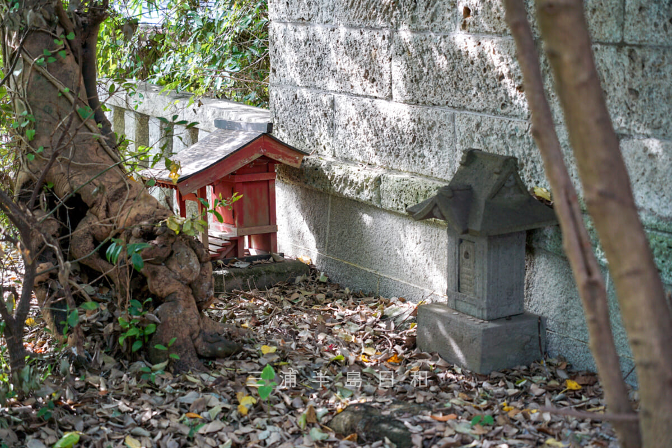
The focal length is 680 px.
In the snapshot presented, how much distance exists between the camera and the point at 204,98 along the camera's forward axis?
20.6ft

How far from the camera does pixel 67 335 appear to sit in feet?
10.6

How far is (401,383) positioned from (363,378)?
187 mm

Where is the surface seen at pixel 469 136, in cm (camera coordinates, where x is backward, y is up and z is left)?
(-362, 47, -71)

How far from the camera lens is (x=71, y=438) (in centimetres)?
251

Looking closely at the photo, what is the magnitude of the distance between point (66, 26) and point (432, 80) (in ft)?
6.37

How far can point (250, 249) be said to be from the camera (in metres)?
4.89

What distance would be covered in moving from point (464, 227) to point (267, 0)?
290 centimetres

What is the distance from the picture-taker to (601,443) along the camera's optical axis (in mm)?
2557

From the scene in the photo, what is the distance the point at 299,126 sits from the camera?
4.87 metres

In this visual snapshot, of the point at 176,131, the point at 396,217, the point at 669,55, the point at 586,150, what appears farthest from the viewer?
the point at 176,131

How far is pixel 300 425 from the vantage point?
2.76 meters

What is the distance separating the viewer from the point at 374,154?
4.28 meters

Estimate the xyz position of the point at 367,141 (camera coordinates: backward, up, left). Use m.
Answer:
(-4.32, 0.52, -0.20)

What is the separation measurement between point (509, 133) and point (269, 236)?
1.96m

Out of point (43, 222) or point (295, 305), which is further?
point (295, 305)

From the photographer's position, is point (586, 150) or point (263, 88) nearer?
point (586, 150)

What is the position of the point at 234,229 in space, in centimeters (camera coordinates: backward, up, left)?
(-452, -4, 67)

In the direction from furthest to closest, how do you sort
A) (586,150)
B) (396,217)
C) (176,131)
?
(176,131), (396,217), (586,150)

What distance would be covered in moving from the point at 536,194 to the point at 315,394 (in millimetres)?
1419

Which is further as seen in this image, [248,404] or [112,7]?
[112,7]

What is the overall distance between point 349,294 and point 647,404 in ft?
10.7

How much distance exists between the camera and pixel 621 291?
1.27m
